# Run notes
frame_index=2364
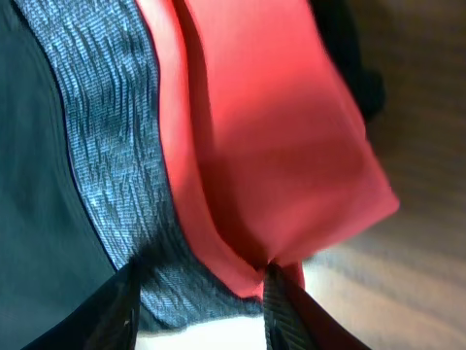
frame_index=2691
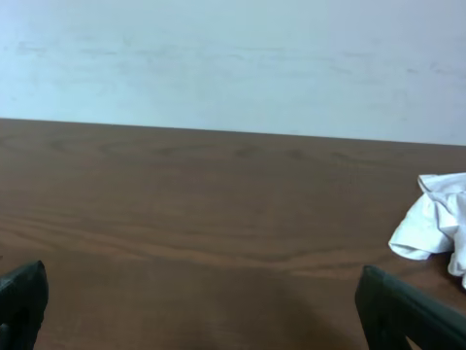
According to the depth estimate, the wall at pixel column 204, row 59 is 54.9 centimeters from the camera.
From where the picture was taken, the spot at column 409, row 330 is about 7.8 centimeters away.
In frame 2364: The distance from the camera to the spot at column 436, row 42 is 9.1 centimeters.
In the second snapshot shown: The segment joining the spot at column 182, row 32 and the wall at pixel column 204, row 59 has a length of 5.8 centimeters.
